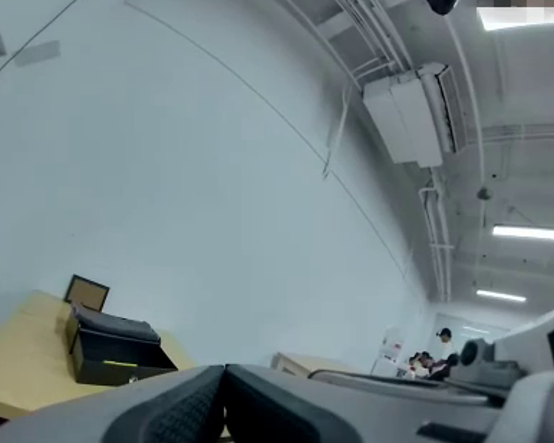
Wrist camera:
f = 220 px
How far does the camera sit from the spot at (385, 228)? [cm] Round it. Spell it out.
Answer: two hundred sixty-six centimetres
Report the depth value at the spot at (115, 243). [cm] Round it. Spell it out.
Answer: sixty-eight centimetres
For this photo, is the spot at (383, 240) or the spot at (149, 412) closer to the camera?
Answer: the spot at (149, 412)
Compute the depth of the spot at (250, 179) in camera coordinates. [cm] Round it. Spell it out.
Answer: one hundred nineteen centimetres
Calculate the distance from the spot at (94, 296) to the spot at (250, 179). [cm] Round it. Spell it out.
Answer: ninety-four centimetres
